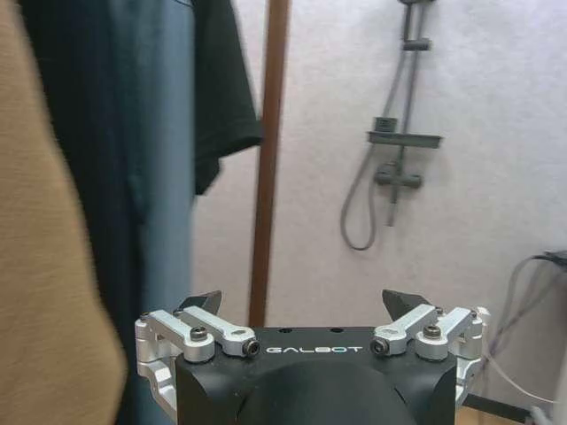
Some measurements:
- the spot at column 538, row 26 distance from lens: 123.6 centimetres
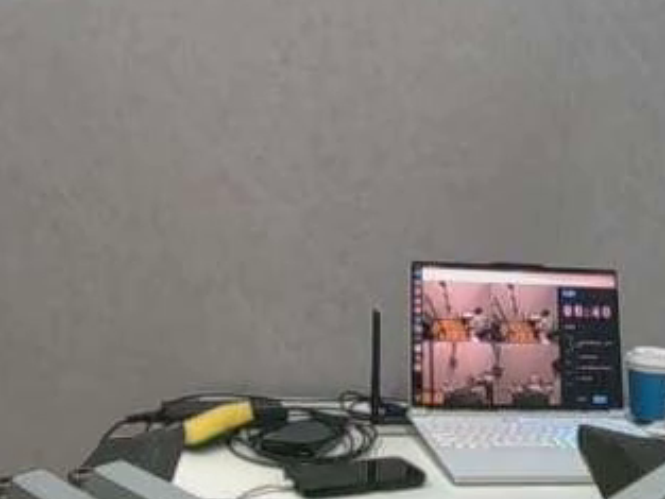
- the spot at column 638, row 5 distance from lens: 145.1 centimetres
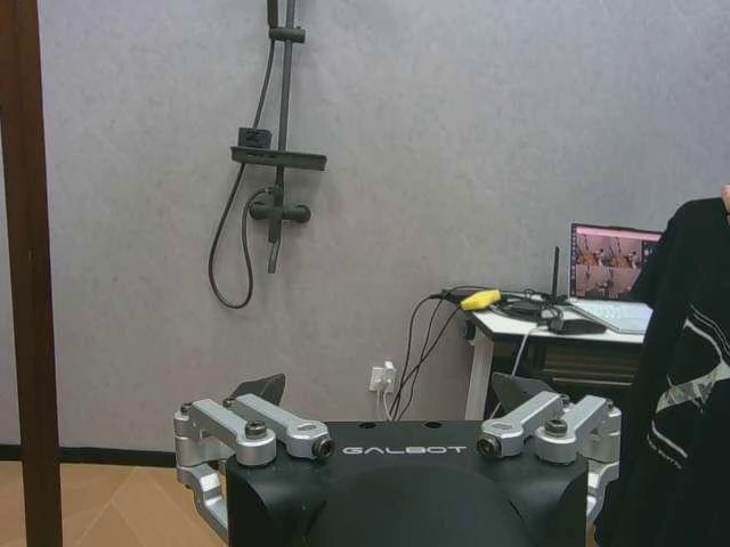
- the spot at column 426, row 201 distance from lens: 147.1 centimetres
